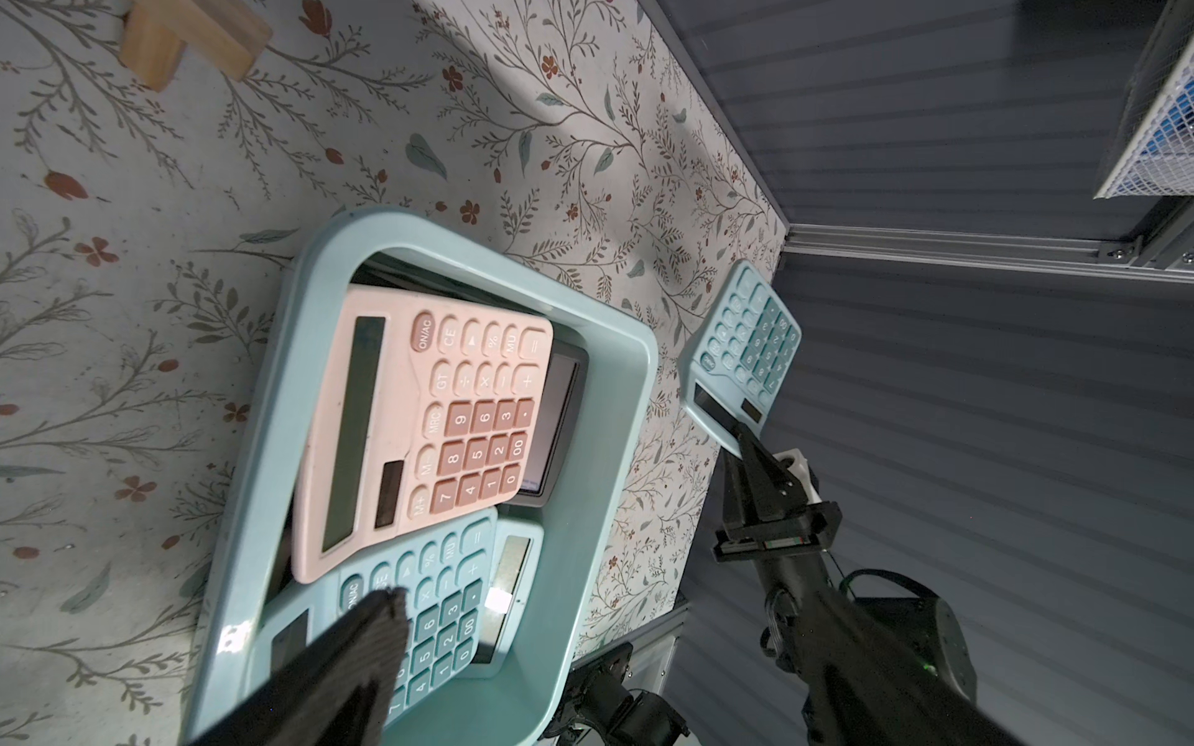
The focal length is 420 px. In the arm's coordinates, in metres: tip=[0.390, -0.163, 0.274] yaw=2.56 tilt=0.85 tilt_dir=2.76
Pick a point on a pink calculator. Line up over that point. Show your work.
Pink calculator: at (416, 449)
Where the gripper would land: (363, 428)
Offset right in the image ≈ 0.025 m
Offset up in the image ≈ -0.021 m
Image right, in the arm's axes = (cos(yaw), sin(yaw)) = (cos(2.56), sin(2.56)) = (-0.836, 0.549)
Image up, in the arm's axes = (-sin(yaw), cos(yaw)) = (-0.549, -0.836)
Move = offset right × image right + offset up × image up = 0.025 × (-0.836, 0.549) + (-0.021) × (-0.549, -0.836) = (-0.009, 0.031) m
Target = tip + move = (0.390, -0.163) + (-0.009, 0.031) = (0.381, -0.132) m
Distance to move = √((-0.009)² + 0.031²) = 0.032 m
Lined up before moving (within 0.02 m)? 0.032 ≥ 0.02, so no
